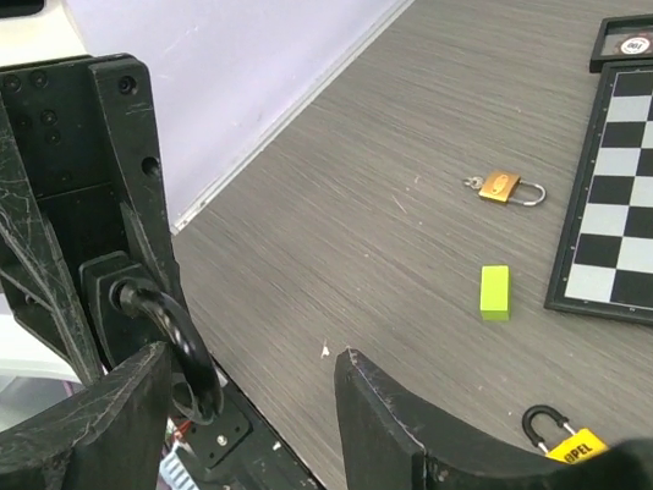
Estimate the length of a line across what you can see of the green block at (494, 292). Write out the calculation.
Physical span ≈ 5.5 cm
Opposite edges: (494, 265), (494, 320)
Span in the image = 320 − 265 = 55 px
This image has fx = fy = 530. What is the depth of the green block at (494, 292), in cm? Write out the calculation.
Distance = focal length × physical span / span in the image = 530 × 5.5 / 55 = 53.0 cm
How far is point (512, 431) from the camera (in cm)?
47.3
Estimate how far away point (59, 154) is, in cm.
22.0
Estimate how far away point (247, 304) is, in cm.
67.3
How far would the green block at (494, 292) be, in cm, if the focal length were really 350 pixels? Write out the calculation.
Distance = focal length × physical span / span in the image = 350 × 5.5 / 55 = 35.0 cm
